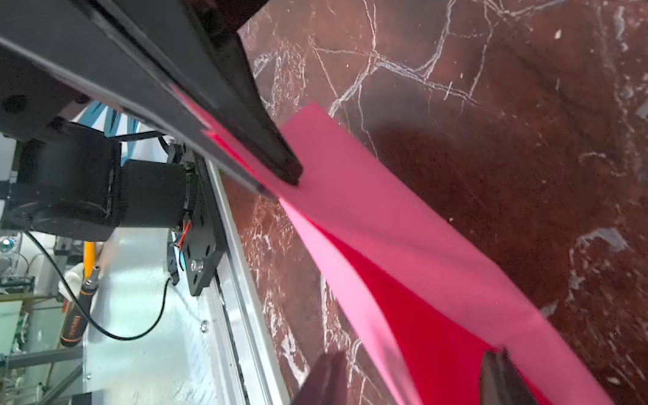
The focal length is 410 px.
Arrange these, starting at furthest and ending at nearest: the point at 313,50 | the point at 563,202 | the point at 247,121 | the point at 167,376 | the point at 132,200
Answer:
the point at 167,376, the point at 132,200, the point at 313,50, the point at 563,202, the point at 247,121

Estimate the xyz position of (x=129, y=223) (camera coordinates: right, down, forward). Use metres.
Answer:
(-0.175, 0.014, 0.437)

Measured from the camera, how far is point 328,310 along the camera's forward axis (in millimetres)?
269

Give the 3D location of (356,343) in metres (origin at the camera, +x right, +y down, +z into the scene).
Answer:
(0.020, 0.072, 0.243)

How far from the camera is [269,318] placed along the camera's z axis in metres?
0.331

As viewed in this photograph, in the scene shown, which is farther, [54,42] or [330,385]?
[54,42]

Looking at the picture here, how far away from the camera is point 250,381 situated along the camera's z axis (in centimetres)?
34.6

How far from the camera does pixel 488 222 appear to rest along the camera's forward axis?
6.67 inches

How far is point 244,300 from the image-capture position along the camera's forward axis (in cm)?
36.6

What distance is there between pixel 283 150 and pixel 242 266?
27.7 centimetres

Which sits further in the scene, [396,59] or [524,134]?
[396,59]

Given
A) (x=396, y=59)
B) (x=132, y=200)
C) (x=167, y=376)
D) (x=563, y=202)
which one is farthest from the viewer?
(x=167, y=376)

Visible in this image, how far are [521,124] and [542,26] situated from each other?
3.9 cm

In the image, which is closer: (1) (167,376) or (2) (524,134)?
(2) (524,134)

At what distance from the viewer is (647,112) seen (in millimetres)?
116

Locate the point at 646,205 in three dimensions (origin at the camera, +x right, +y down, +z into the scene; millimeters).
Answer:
(105, 2, 117)

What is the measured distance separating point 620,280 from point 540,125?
6.0cm

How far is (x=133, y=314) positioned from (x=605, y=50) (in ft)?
2.127

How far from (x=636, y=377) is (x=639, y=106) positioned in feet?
0.269

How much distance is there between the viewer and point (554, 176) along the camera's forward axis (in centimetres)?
14.4

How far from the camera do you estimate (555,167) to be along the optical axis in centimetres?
14.4

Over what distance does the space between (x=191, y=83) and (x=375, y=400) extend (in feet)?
0.590

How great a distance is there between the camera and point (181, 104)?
4.40 inches
